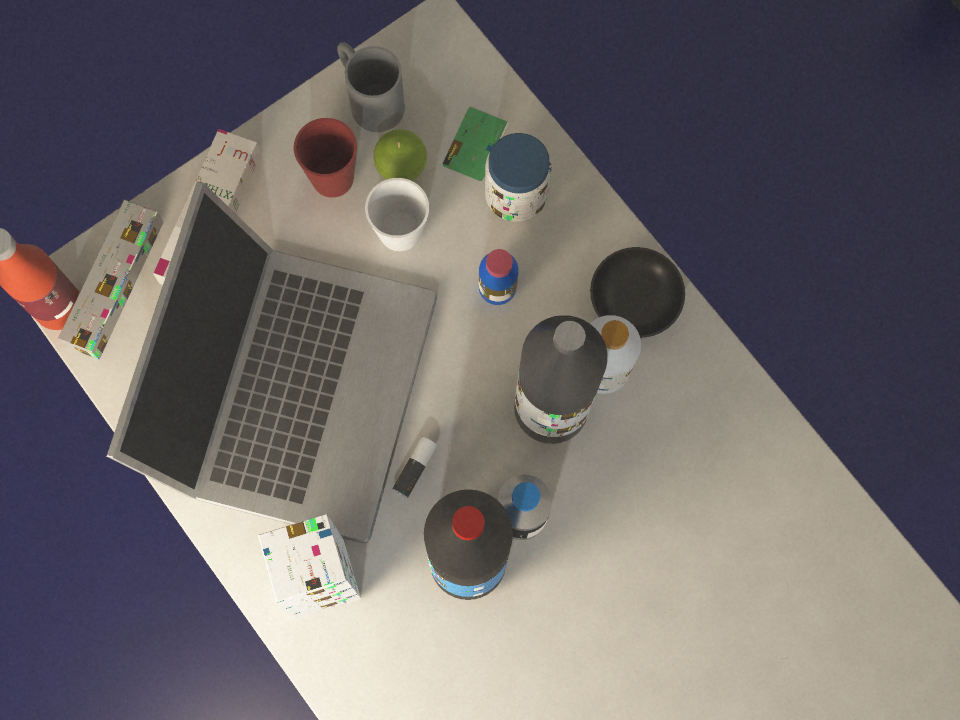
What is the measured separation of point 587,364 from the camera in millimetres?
1418

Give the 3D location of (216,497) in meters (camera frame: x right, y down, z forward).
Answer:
(-0.302, 0.158, 1.636)

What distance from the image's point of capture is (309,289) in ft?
5.58

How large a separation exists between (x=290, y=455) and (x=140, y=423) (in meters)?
0.21

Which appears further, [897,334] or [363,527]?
[897,334]

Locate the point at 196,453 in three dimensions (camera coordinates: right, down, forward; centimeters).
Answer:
(-32.2, 10.6, 162.0)

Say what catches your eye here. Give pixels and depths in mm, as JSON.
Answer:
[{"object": "laptop", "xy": [272, 377], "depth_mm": 1673}, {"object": "mug", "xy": [373, 80], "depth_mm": 1768}]

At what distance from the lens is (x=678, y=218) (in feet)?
8.91

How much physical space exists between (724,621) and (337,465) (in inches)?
18.74

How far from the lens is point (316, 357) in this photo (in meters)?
1.68

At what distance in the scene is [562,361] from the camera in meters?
1.40

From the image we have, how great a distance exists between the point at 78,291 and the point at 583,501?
2.126ft

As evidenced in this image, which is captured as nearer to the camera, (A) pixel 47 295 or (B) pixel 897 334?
(A) pixel 47 295

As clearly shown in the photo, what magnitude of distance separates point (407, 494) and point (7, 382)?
1.27 meters

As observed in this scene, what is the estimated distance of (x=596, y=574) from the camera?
1.63m

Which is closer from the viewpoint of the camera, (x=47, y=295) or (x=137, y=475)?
(x=47, y=295)

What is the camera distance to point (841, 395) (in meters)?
2.63

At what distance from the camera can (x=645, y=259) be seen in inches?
67.26
